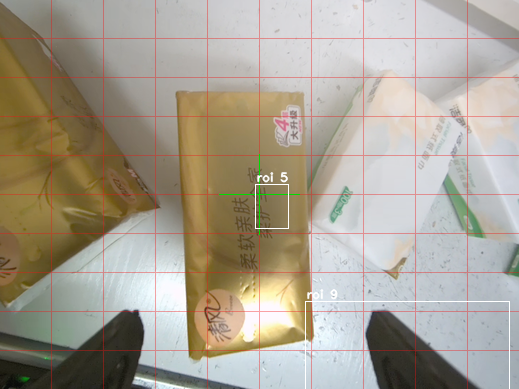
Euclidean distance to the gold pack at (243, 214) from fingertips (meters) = 0.063
